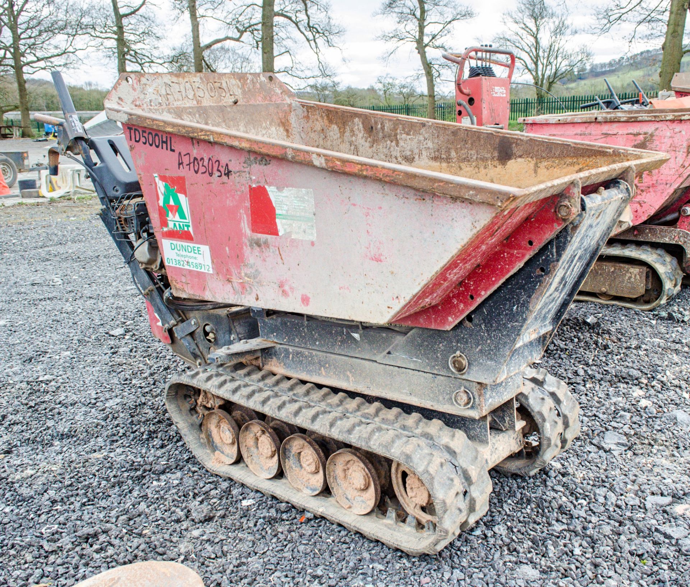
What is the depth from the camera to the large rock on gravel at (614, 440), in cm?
345.7
